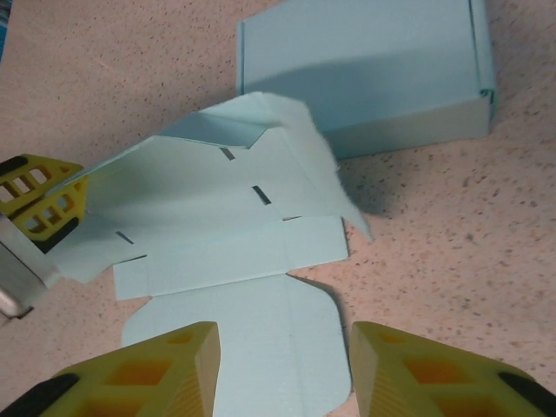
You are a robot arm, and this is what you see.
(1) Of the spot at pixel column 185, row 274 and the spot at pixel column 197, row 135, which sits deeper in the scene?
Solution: The spot at pixel column 185, row 274
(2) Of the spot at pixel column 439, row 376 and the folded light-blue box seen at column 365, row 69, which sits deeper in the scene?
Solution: The folded light-blue box seen at column 365, row 69
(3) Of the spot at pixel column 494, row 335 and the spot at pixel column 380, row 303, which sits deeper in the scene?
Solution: The spot at pixel column 380, row 303
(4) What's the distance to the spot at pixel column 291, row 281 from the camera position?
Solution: About 24.2 cm
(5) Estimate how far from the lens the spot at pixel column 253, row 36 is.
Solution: About 24.0 cm
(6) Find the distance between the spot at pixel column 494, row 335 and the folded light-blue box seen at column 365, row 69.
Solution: About 16.1 cm
